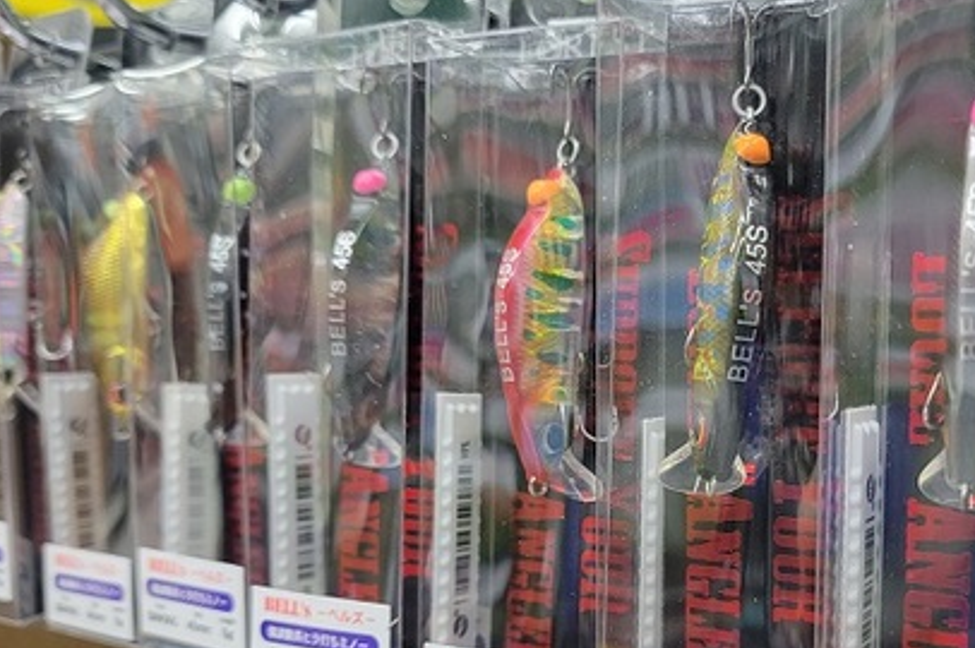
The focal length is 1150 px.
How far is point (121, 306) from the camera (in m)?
0.222
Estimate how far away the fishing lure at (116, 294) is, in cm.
22.6
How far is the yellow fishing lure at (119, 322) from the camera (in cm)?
22.6
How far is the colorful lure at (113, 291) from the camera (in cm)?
22.6
